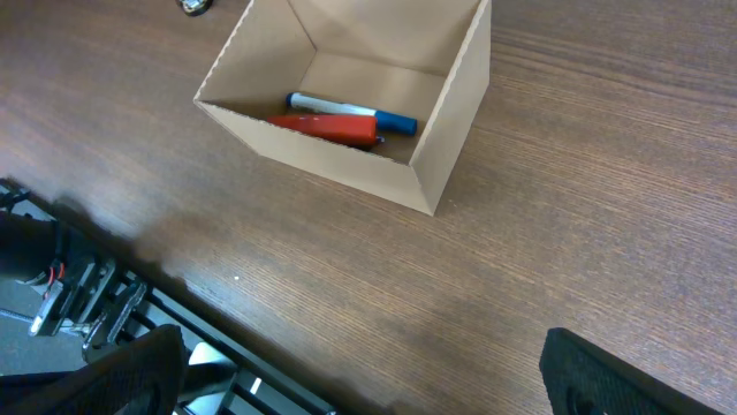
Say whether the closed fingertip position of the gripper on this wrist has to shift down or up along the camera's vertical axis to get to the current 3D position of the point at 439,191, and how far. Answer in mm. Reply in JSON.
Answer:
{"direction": "up", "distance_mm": 47}

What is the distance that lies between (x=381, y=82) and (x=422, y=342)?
0.800 feet

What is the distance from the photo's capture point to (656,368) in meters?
0.240

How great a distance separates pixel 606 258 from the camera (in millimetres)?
268

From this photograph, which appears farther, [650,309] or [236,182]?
[236,182]

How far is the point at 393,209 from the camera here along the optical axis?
32.7cm

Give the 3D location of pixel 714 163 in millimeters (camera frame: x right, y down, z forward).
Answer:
(251, -31, 266)

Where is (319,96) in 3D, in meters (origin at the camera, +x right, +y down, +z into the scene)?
(-0.047, -0.114, 0.388)

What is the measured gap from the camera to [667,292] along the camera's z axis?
251 millimetres

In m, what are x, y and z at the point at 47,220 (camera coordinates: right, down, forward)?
(-0.357, 0.016, 0.416)

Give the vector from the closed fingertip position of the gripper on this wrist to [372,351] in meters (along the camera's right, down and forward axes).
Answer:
(0.006, 0.080, 0.201)

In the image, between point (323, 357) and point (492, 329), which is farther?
point (323, 357)

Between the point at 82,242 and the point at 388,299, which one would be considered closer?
the point at 388,299

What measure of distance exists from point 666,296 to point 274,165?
337 millimetres

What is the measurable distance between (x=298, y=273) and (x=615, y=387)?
0.287m

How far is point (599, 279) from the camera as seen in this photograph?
265 millimetres

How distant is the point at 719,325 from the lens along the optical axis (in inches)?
9.36

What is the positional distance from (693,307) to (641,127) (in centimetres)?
13.5

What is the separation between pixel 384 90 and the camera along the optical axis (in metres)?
0.366

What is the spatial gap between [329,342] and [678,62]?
0.359 meters

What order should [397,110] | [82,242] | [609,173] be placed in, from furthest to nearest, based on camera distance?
[82,242] > [397,110] > [609,173]

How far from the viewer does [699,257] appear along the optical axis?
252 mm

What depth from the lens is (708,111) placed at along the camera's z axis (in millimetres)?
277

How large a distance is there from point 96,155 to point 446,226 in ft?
1.432

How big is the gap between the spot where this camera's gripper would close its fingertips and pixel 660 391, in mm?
60

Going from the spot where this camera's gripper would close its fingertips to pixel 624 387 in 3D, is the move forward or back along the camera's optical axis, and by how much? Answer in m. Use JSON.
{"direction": "back", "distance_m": 0.029}

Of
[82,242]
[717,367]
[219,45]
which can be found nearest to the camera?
[717,367]
